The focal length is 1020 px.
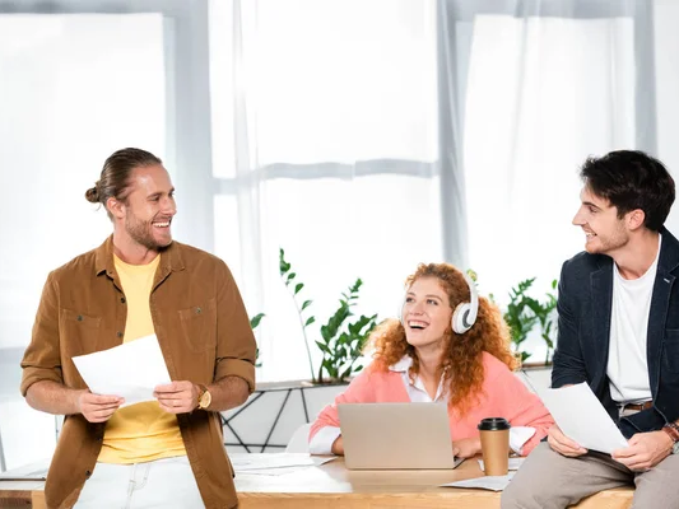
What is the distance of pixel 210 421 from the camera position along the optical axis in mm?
2515

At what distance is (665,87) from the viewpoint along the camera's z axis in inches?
189

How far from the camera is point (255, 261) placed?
4.73 metres

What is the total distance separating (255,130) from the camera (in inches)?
186

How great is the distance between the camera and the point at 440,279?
3.33 meters

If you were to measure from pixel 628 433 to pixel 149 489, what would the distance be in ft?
3.92

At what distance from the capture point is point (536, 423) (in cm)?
304

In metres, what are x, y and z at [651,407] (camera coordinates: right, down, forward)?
(0.79, 0.39, 2.57)

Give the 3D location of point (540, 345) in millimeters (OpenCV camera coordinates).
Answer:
(942, 426, 4783)

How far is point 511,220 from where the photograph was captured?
189 inches

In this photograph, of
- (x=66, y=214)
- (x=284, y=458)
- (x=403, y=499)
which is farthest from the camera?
(x=66, y=214)

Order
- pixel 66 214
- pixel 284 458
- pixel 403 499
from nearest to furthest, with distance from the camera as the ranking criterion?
1. pixel 403 499
2. pixel 284 458
3. pixel 66 214

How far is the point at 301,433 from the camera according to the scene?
11.0 ft

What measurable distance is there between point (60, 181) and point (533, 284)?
7.40ft

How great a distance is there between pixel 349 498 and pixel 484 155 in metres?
2.70

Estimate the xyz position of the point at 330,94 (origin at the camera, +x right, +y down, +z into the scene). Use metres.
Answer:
(-0.04, -0.75, 4.78)

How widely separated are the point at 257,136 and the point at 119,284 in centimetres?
226

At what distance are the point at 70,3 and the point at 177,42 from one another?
528mm

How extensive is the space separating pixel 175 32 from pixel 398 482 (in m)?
2.92

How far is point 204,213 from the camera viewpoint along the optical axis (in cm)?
476

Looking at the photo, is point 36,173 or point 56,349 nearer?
point 56,349

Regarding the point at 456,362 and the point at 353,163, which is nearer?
the point at 456,362

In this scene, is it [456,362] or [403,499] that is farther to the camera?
[456,362]
